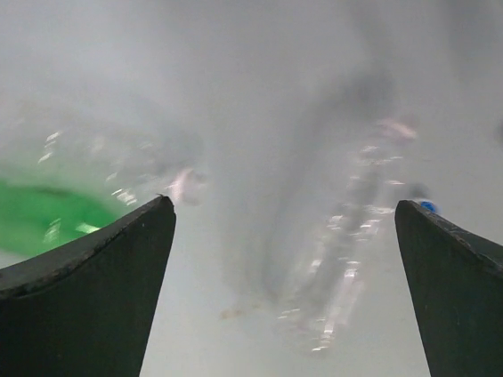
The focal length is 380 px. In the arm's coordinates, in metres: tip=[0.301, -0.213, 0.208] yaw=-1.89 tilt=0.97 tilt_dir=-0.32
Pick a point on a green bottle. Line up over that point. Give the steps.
Green bottle: at (17, 219)
Going straight down, the gripper lands at: (284, 203)
Offset right in the picture ≈ -0.209 m
Offset up in the picture ≈ -0.012 m
Picture right, in the arm's axes = (cos(yaw), sin(yaw)) = (cos(-1.89), sin(-1.89)) = (-0.314, -0.949)
Picture up, in the arm's axes = (-sin(yaw), cos(yaw)) = (0.949, -0.314)
Move = offset right × picture right + offset up × picture up = -0.209 × (-0.314, -0.949) + (-0.012) × (0.949, -0.314) = (0.054, 0.202) m
Goal = tip + move = (0.301, -0.213) + (0.054, 0.202) = (0.355, -0.011) m
Length of the move = √(0.054² + 0.202²) = 0.209 m
Lined up before moving (within 0.02 m)? 0.209 ≥ 0.02, so no
